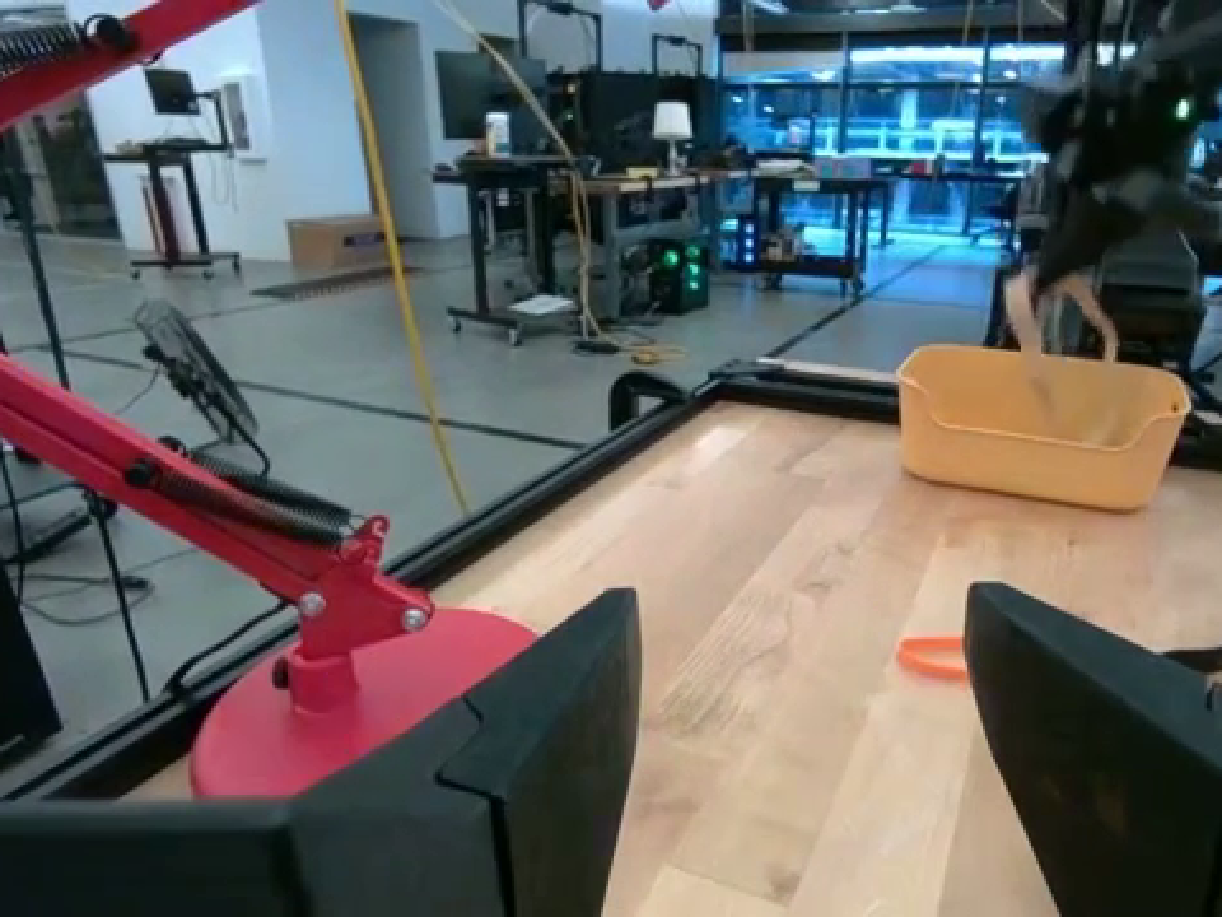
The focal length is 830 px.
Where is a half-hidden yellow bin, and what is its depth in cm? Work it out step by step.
Location: (1075, 447)
Edge pixels: (899, 406), (1171, 444)
Span in pixels = sqrt((1171 - 899)^2 + (444 - 406)^2) = 275 px
Real span: about 18.5 cm
Depth = focal length * real span / span in pixels = 830 * 18.5 / 275 = 55.8 cm
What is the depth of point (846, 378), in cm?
82.7
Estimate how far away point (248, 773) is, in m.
0.294
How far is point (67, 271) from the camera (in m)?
5.050
